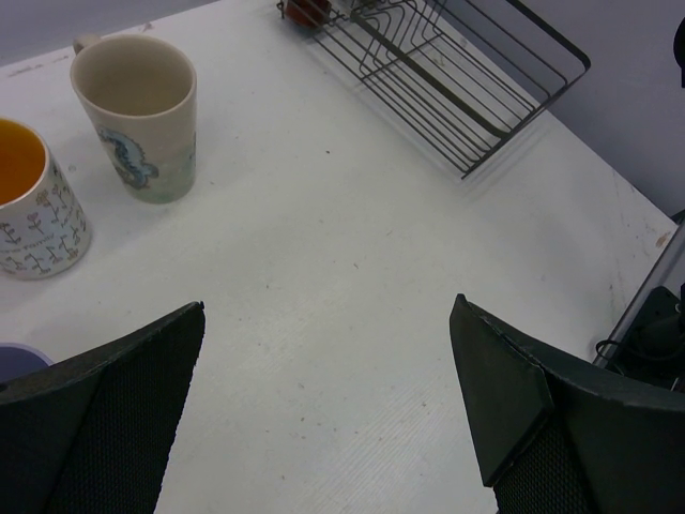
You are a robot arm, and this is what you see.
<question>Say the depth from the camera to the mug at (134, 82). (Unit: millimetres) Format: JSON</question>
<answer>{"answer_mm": 372}</answer>
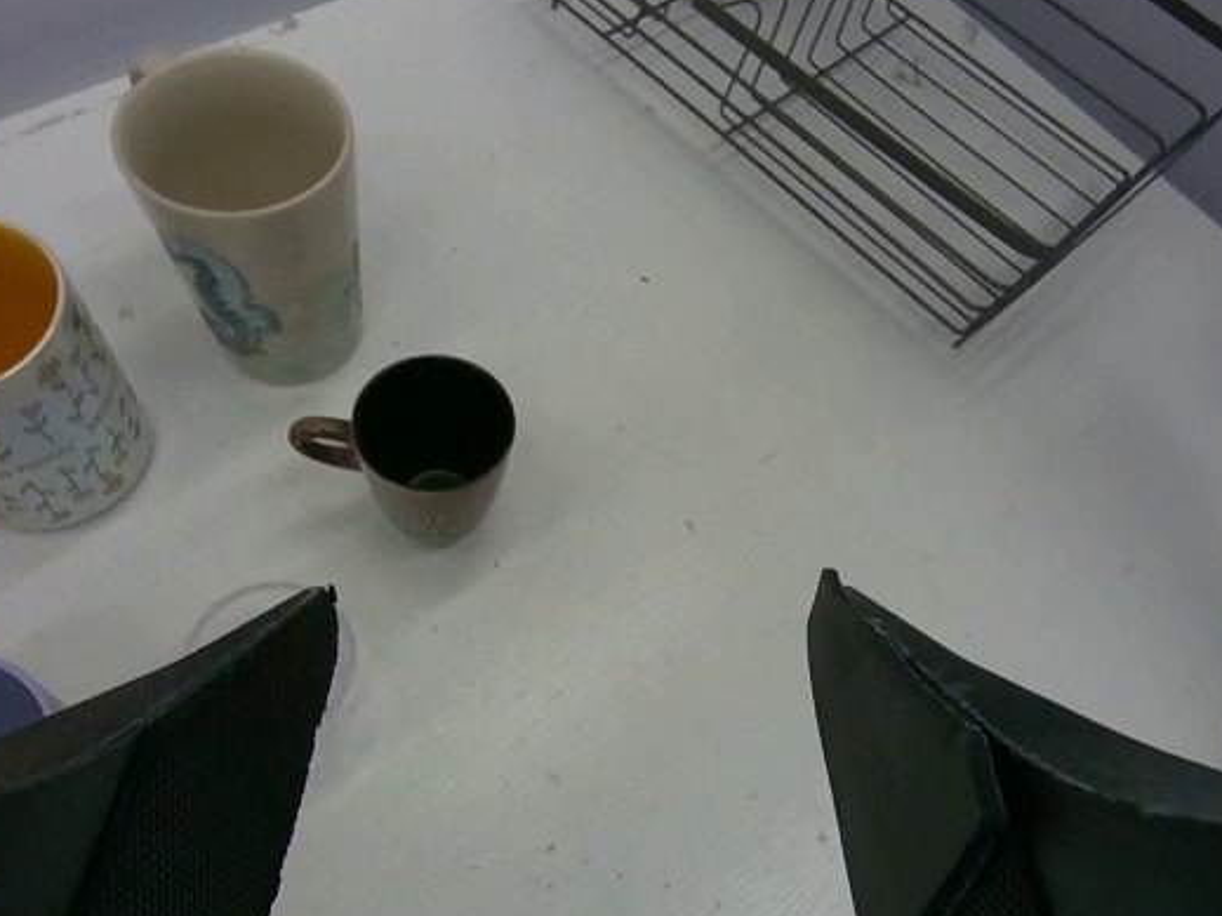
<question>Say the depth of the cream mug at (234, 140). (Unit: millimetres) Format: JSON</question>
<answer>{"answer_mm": 405}</answer>
